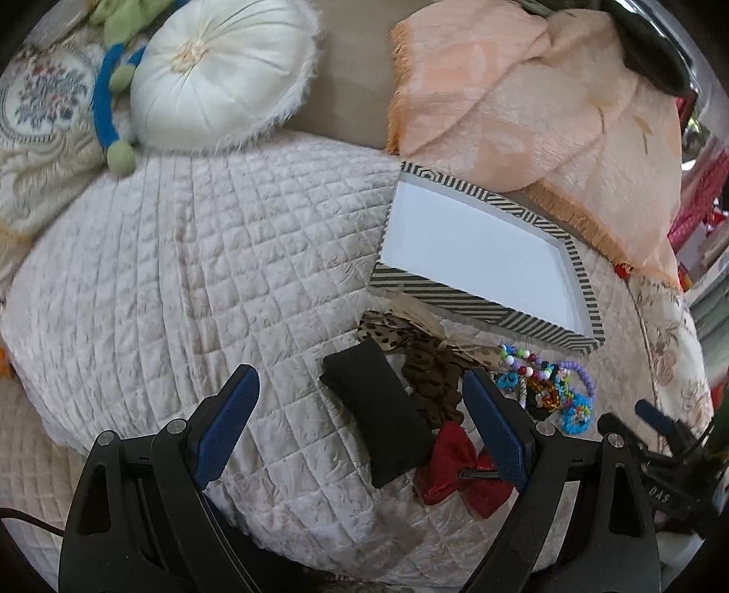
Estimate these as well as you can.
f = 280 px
What distance is the black cloth pouch at (378,415) from the camera at in cm?
Answer: 18.1
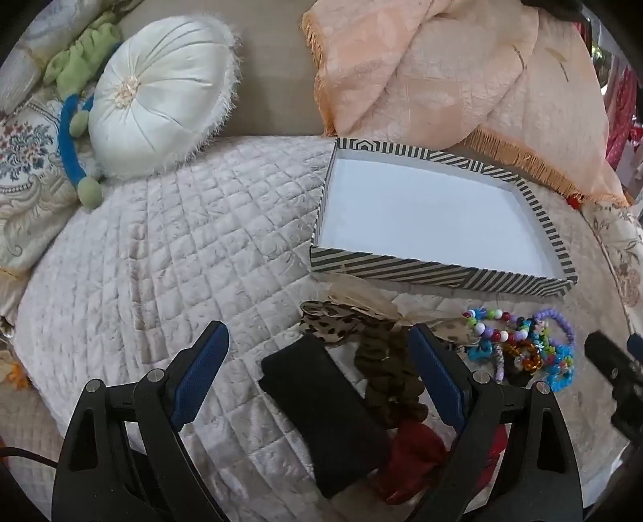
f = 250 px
What distance is the brown scrunchie at (388,378) from the camera at in cm?
Answer: 15.2
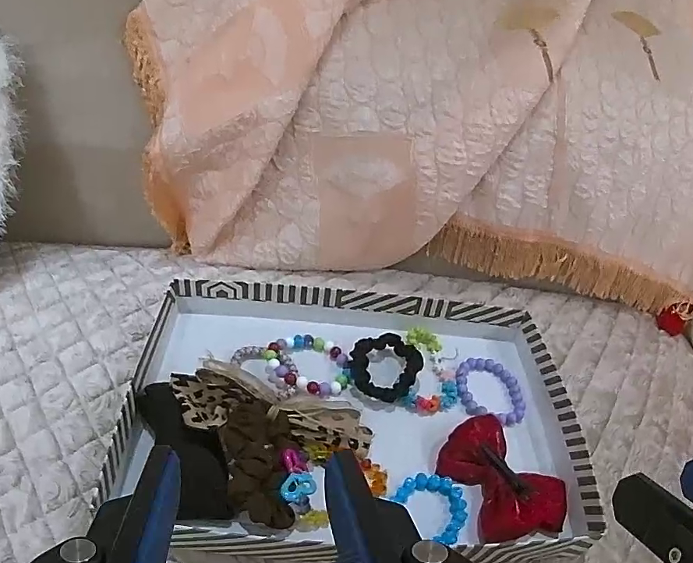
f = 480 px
What distance is the point at (0,21) from the camera at in cm?
Answer: 38.8
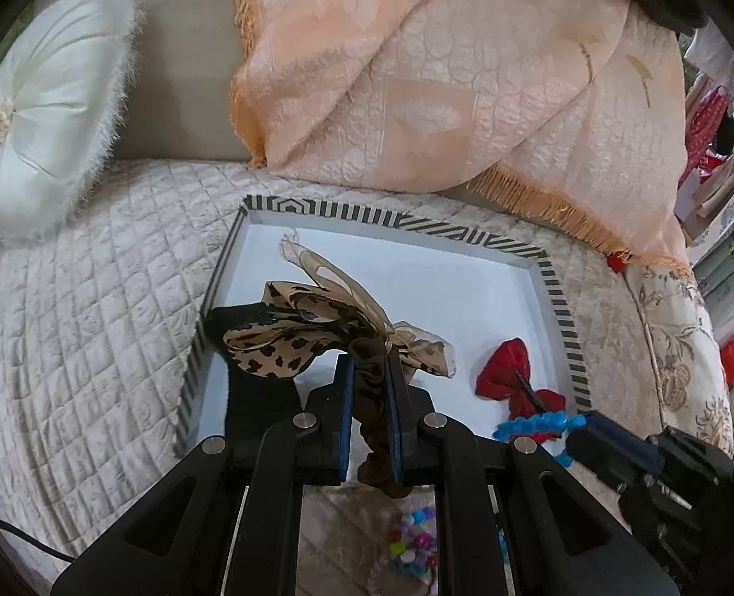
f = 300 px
What distance is the point at (213,346) from the camera at in cm?
Answer: 19.7
